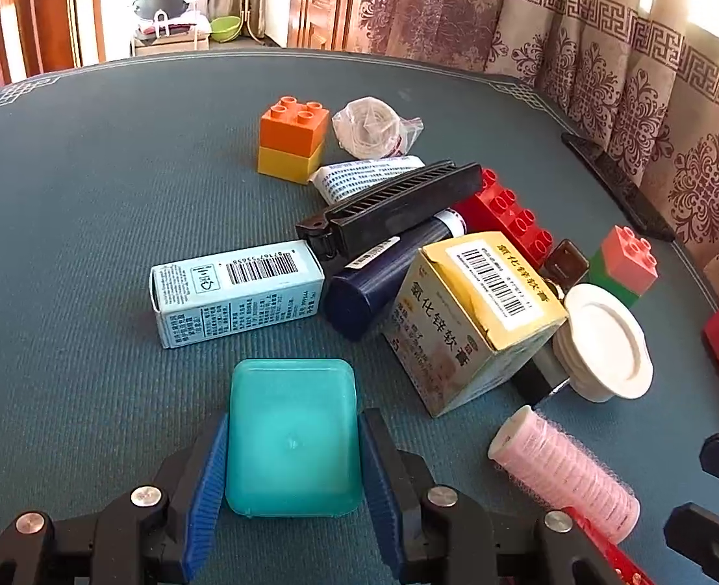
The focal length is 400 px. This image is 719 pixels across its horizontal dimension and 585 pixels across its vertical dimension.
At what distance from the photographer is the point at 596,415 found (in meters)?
0.169

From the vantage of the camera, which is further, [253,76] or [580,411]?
[253,76]

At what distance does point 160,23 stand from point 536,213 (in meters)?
3.020

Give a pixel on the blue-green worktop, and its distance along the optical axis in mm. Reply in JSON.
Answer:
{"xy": [37, 275], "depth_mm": 149}

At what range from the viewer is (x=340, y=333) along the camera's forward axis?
6.56 inches

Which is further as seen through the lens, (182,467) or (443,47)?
(443,47)

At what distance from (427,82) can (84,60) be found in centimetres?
123.8

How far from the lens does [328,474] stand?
4.14 inches

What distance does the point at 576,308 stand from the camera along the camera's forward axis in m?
0.178

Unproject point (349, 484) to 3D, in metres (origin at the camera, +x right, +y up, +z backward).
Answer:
(-0.001, -0.055, -0.105)

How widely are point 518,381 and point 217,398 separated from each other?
0.417 feet

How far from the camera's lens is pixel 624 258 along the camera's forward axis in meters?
0.203

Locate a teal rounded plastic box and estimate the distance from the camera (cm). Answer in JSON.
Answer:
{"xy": [293, 450], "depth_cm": 10.6}

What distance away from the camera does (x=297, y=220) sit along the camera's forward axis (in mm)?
209

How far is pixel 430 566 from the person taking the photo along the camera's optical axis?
2.54 inches

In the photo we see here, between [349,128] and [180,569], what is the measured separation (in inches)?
8.83

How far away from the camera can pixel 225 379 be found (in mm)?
141

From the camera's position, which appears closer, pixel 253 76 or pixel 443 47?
pixel 253 76

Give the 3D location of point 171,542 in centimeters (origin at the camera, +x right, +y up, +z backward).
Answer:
(-3.5, -4.9, -6.0)
